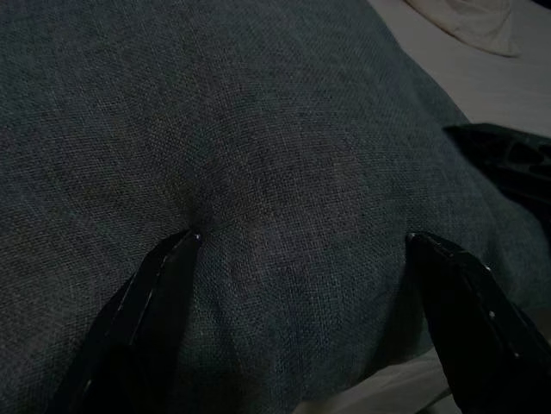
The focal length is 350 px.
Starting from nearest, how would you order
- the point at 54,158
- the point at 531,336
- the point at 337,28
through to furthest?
the point at 531,336
the point at 54,158
the point at 337,28

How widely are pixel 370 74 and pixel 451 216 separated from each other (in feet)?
0.19

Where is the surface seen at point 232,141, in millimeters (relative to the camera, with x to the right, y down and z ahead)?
(-13, -19, 101)

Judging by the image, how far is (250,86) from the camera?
10.3 centimetres

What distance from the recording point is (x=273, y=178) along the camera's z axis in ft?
0.33

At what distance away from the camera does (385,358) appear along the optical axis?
0.365ft

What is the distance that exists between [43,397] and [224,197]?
2.41 inches

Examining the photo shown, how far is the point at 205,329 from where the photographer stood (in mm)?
94

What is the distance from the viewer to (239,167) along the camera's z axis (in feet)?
0.33

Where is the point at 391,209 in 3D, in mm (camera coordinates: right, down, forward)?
(35, 1, 108)

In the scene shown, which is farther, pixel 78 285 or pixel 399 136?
pixel 399 136

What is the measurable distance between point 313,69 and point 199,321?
0.09 metres

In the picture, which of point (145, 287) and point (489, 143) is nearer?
point (145, 287)

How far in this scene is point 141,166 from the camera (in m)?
0.10

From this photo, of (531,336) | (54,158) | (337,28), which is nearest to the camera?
(531,336)

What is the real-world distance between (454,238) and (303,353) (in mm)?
62

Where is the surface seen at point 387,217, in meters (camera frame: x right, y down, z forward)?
(0.033, 0.003, 0.107)

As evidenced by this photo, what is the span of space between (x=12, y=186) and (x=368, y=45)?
0.13 meters

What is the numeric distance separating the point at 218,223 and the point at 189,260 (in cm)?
1.3

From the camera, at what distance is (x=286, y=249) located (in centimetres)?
9.7

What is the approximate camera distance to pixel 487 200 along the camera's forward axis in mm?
129

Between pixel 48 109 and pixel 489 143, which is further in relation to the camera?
pixel 489 143

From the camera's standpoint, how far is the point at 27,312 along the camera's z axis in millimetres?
79
